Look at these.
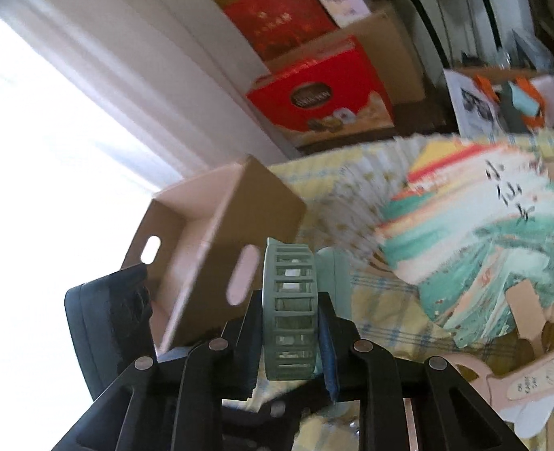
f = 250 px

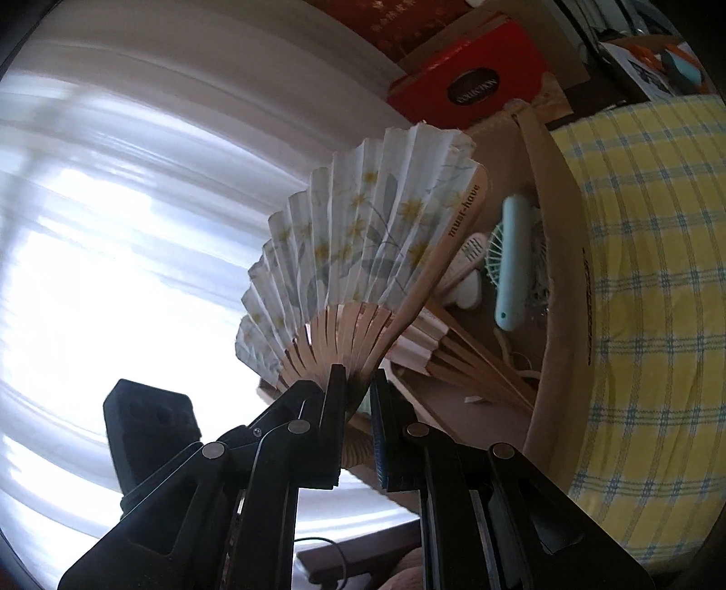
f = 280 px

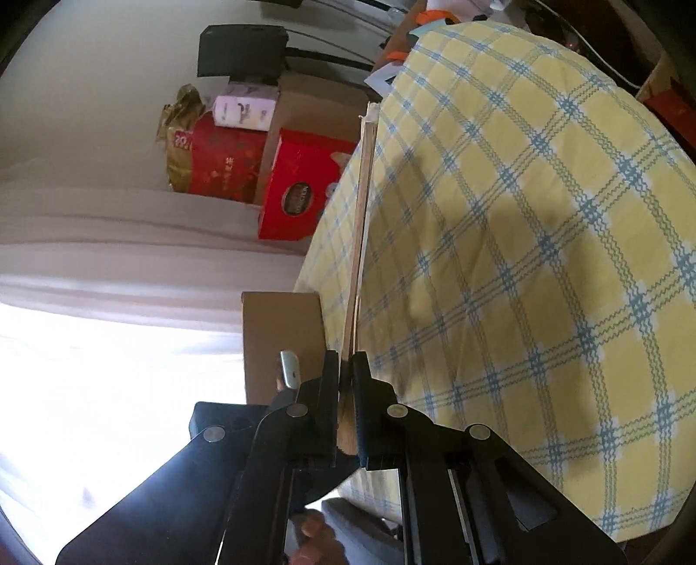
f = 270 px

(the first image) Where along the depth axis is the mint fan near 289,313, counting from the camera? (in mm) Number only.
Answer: 98
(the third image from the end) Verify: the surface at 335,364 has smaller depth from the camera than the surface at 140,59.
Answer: Yes
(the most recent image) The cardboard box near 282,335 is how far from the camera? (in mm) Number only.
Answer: 347
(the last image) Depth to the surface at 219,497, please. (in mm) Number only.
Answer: 45
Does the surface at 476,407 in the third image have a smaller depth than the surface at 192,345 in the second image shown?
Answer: Yes
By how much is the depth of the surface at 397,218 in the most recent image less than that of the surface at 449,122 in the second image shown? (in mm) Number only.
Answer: 250
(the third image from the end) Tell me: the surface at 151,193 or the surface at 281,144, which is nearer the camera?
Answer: surface at 151,193
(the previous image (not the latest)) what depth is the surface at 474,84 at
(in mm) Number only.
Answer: 368
